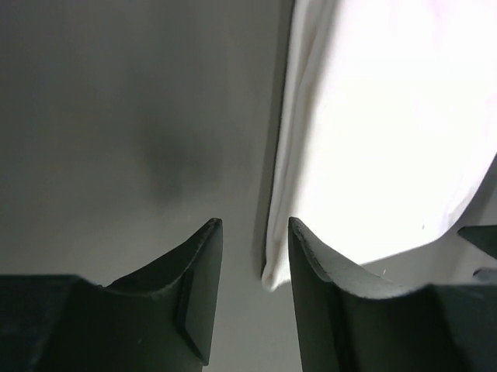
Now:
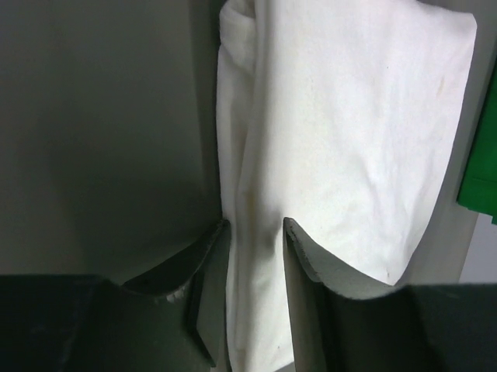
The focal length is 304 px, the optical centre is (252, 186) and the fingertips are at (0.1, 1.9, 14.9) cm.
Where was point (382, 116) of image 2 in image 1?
[441, 48]
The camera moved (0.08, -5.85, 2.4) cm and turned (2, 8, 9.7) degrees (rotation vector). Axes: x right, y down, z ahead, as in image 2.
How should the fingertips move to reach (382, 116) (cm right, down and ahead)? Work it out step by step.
In image 1: (441, 48)
Lens distortion: small
With the camera's turn undone = (441, 48) rotated by (-2, -8, -9.7) degrees = (362, 45)
Shift in y = 45 - 116 = -71 px
Pixels from centre = 45 - 186 = -141 px
Depth = (focal length * move down - pixels from centre * move ahead) / shift = (304 * (-5.85) - (-141) * 2.4) / (-71) = (-1778.4 - (-338.4)) / (-71) = -1440 / (-71) = 20.3 cm
Right of the camera = (x - centre x) * depth / focal length = (382 - 252) * 20.3 / 304 = 8.7 cm
Down from the camera = (y - centre y) * depth / focal length = (116 - 186) * 20.3 / 304 = -4.7 cm
From the fingertips = (right, down, depth) - fingertips = (8.7, -4.7, 20.3) - (0.1, 1.9, 14.9) = (8.6, -6.6, 5.4) cm
Would the fingertips close on that exact spot? no
